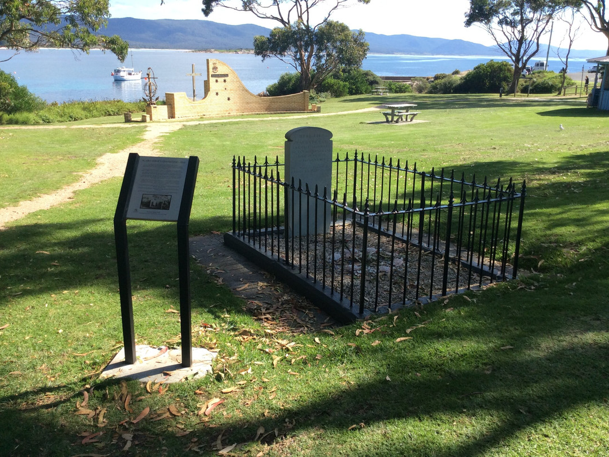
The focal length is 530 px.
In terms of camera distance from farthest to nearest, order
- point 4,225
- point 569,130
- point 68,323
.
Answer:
1. point 569,130
2. point 4,225
3. point 68,323

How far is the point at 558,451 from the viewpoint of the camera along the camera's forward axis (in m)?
3.20

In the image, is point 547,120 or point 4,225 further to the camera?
point 547,120

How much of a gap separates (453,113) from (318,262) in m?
24.9

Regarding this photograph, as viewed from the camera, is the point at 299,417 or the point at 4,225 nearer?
the point at 299,417

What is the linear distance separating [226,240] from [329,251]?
65.8 inches

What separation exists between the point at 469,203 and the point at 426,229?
288 centimetres

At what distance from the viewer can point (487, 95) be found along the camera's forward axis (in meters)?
46.2

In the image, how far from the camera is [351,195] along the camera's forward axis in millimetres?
11079

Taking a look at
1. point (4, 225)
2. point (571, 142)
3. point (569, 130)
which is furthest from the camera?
point (569, 130)

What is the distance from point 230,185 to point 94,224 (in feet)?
12.8

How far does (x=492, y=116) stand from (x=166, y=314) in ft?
82.1

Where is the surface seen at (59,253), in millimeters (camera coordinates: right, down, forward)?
(-3462, 347, 7490)

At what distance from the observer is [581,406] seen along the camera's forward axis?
11.8ft

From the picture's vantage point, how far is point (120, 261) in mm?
4280

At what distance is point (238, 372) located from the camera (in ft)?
14.3

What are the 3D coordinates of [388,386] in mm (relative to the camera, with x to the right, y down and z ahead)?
(633, 1184, 3993)

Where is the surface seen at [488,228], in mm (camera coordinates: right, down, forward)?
(2839, -4, 8181)

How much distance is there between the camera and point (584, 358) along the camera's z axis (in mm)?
4200

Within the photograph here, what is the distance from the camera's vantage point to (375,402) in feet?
12.4

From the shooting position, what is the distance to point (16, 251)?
7556mm

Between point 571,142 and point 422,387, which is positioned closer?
point 422,387

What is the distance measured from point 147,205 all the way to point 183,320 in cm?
98
